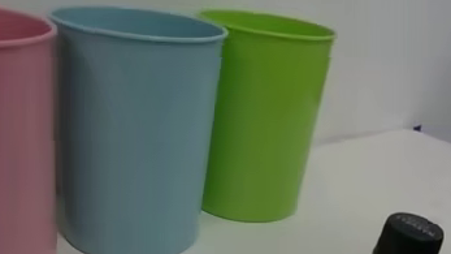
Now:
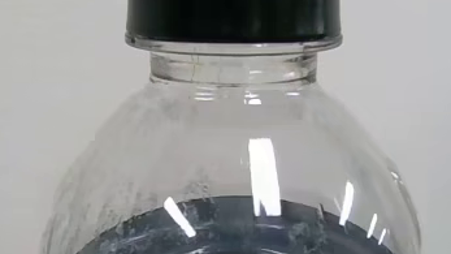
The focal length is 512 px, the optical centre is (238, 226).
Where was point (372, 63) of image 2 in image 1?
out of view
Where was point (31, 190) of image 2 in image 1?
out of view
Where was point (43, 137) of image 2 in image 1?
out of view
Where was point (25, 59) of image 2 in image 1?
out of view
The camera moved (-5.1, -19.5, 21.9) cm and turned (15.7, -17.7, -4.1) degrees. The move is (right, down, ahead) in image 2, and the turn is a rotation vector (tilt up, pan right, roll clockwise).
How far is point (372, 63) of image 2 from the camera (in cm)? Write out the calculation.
Match in image 1: out of view, so can't triangulate
Estimated depth ≈ 32.0 cm
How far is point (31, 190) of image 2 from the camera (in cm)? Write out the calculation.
Match in image 1: out of view, so can't triangulate
Estimated depth ≈ 29.3 cm
